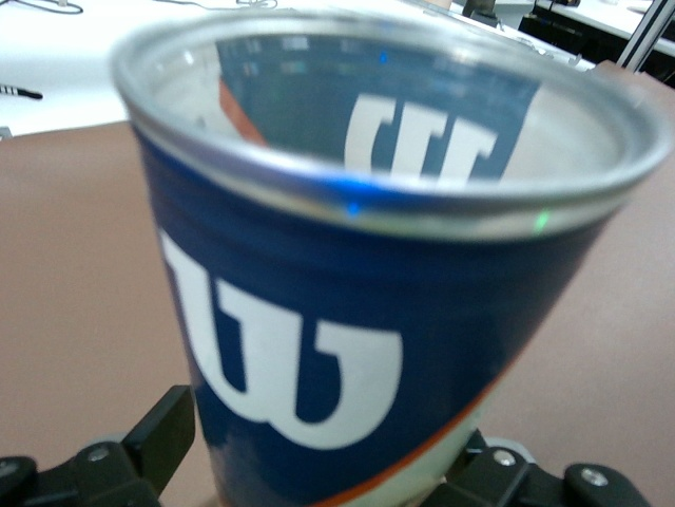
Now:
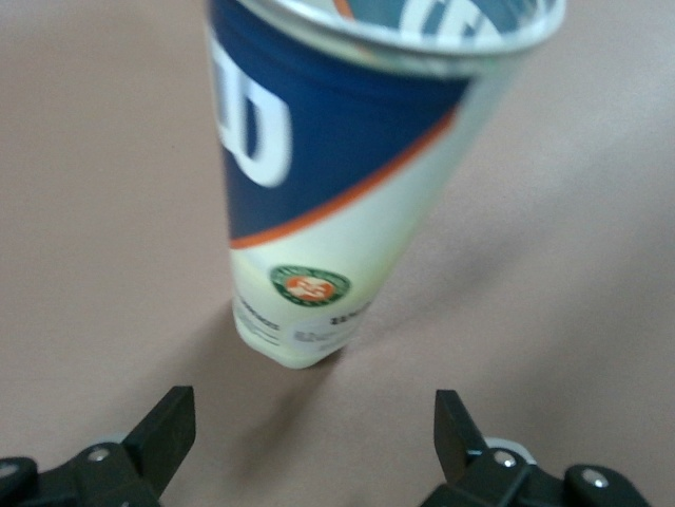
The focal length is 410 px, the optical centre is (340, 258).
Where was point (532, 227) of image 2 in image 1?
[609, 436]
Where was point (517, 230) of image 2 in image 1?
[590, 439]
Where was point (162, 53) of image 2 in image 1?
hidden
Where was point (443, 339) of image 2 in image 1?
out of view
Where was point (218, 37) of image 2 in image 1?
moved
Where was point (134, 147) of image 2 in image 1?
[136, 306]
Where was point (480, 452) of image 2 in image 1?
on the gripper
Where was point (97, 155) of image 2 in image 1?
[93, 314]
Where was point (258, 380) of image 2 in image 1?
out of view
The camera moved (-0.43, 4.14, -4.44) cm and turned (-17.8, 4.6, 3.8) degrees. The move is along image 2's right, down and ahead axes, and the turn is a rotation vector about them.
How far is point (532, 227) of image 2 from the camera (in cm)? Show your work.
Same point in image 1: (609, 436)
Lens distortion: small
With the camera's turn undone = (609, 436) rotated by (17.8, -4.6, -3.8) degrees = (553, 279)
Shift in y = 279 - 227 = 52 px
Pixels from centre = 279 - 258 = 21 px
Depth = (focal length × move down - pixels from centre × move ahead) / shift = (410 × 4.14 - 21 × (-4.44)) / 52 = (1697.4 - (-93.24)) / 52 = 1790.64 / 52 = 34.4 cm
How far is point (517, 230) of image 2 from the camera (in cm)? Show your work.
Same point in image 1: (590, 439)
Lens distortion: small
With the camera's turn undone = (590, 439) rotated by (17.8, -4.6, -3.8) degrees = (537, 283)
Shift in y = 283 - 230 = 53 px
Pixels from centre = 283 - 258 = 25 px
Depth = (focal length × move down - pixels from centre × move ahead) / shift = (410 × 4.14 - 25 × (-4.44)) / 53 = (1697.4 - (-111)) / 53 = 1808.4 / 53 = 34.1 cm
